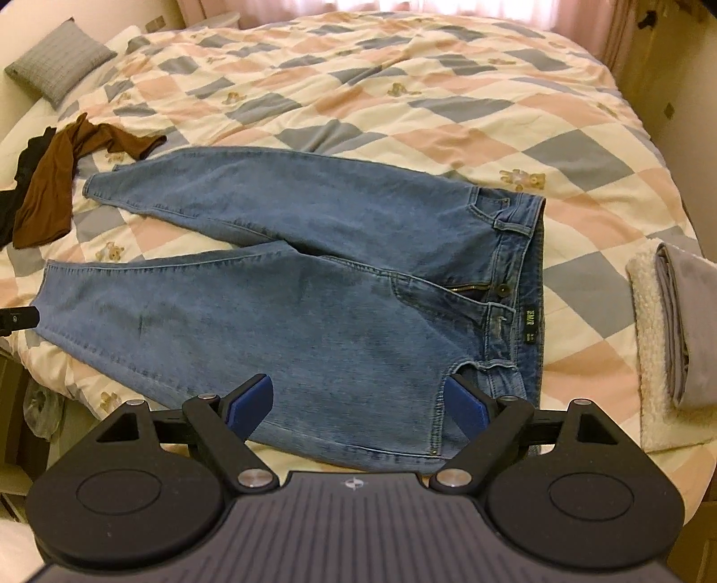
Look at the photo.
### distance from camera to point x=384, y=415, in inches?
about 12.5 inches

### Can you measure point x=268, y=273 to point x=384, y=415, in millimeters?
about 221 millimeters

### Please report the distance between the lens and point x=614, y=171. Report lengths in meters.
about 0.446 meters

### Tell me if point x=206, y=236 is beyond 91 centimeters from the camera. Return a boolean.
false

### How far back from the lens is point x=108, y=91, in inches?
about 30.7 inches

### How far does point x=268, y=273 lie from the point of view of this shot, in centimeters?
about 40.9 centimeters

